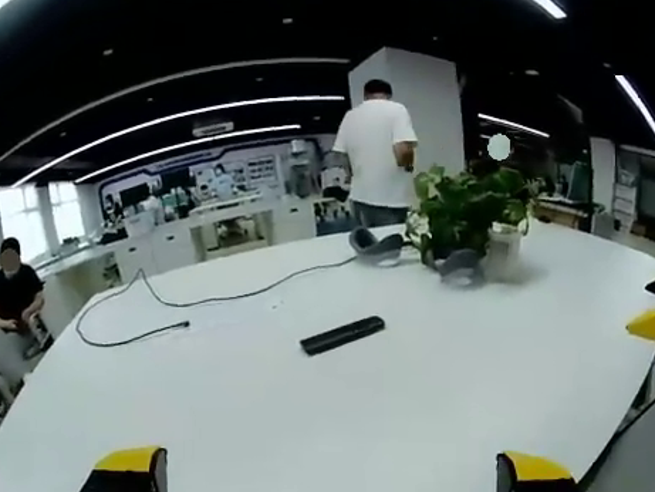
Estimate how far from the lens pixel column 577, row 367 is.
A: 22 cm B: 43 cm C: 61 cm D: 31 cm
D
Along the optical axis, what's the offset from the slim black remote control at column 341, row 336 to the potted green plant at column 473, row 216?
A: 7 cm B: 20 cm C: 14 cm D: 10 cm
B
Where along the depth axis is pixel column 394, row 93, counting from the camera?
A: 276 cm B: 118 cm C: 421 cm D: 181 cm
A
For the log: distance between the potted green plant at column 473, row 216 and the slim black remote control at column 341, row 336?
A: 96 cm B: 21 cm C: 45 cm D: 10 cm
C
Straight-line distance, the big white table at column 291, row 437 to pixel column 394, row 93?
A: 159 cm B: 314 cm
B
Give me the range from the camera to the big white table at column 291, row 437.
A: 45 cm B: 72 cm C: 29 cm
C
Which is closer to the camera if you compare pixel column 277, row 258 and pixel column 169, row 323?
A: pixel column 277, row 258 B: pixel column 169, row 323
B
